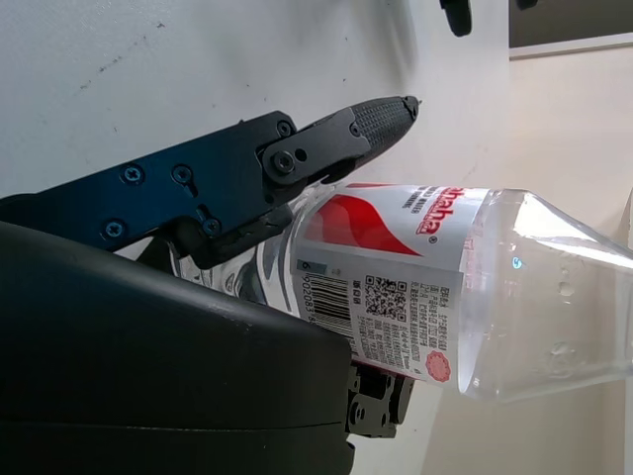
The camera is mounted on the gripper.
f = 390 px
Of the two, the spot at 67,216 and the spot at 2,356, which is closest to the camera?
spot at 2,356
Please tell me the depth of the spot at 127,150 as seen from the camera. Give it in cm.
14.4
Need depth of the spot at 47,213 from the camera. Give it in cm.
6.5
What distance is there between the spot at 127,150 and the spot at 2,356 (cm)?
11.5
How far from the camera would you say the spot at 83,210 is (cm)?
6.8
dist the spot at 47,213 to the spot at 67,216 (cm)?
0.3
